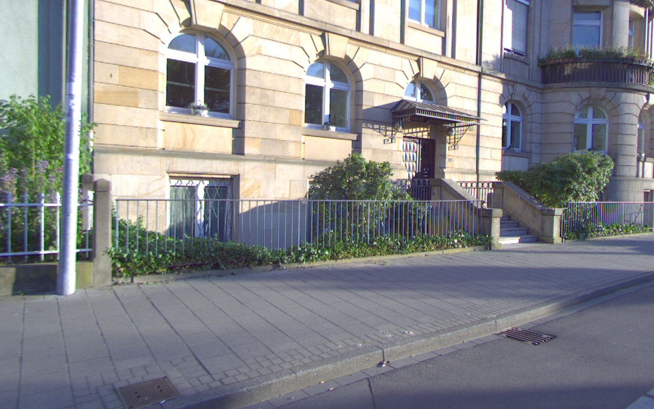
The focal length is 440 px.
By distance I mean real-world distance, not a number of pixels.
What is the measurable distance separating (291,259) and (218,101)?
26.9 ft

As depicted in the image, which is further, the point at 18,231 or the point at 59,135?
the point at 59,135

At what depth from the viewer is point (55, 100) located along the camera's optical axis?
8.44m

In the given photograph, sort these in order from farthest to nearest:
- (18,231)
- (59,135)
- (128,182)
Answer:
(128,182) → (59,135) → (18,231)

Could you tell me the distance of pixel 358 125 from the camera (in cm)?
1257

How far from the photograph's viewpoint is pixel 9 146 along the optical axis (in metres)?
7.32

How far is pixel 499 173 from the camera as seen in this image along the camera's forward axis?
550 inches

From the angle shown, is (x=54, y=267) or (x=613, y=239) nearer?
(x=54, y=267)

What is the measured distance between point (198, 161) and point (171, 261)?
165 inches

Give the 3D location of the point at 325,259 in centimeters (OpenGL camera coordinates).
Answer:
(-2, -90, -756)

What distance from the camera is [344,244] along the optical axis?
780 cm

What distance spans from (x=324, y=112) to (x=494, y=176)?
21.4 ft

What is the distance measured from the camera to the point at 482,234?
9887 millimetres

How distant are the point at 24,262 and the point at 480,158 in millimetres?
13709

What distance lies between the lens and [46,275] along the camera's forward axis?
17.6 feet

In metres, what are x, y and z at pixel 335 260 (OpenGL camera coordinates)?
(0.15, -0.94, -7.64)

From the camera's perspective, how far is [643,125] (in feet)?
60.1

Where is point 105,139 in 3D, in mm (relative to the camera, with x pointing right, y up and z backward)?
(-4470, 1264, -8976)

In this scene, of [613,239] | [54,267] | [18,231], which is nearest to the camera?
[54,267]

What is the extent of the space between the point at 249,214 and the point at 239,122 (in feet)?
7.04

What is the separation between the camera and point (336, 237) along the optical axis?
787 cm

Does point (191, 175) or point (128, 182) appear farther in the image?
point (191, 175)

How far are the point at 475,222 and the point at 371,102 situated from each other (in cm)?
452
